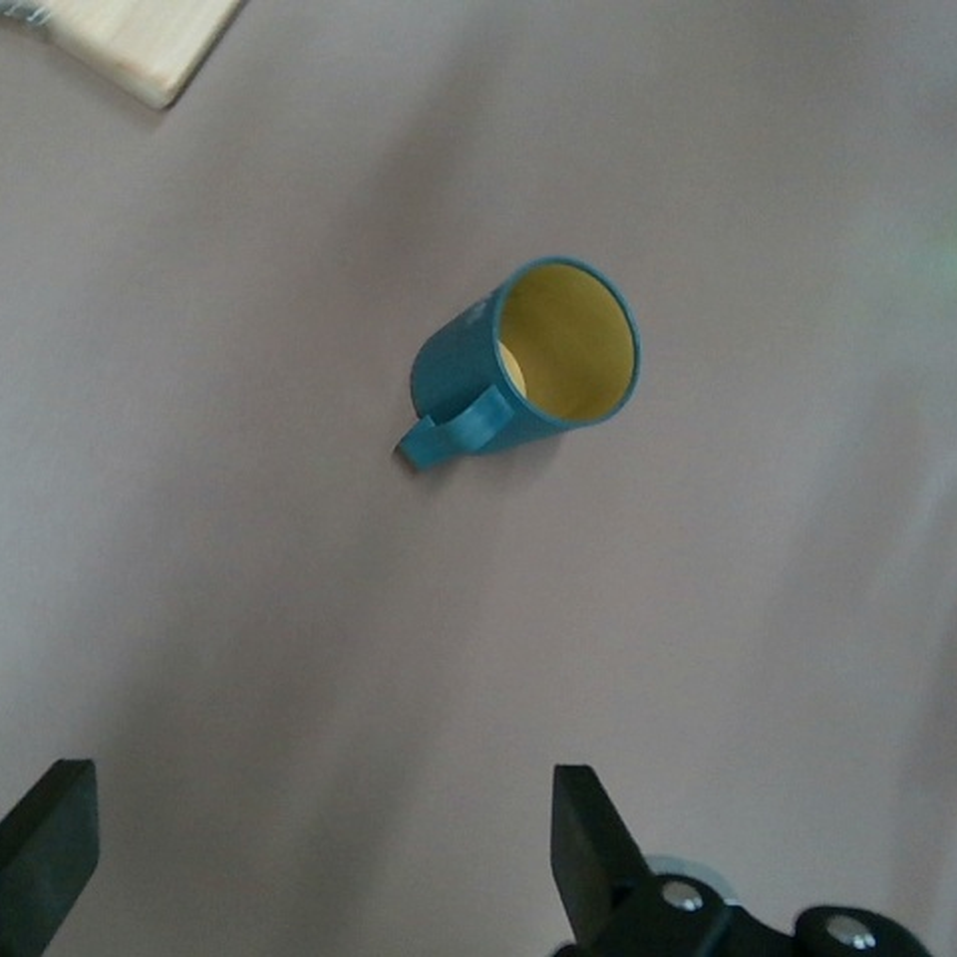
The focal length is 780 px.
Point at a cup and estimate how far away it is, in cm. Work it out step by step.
Pixel: (539, 359)
Edges: (410, 385), (633, 323)
Size in the image = √((633 - 410)² + (385 - 323)²) = 231 px
Physical size ≈ 11.4 cm
Depth = focal length · physical size / size in the image = 780 · 11.4 / 231 = 38.5 cm
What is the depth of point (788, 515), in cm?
51.1
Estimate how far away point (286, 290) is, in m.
0.399
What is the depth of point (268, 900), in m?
0.347
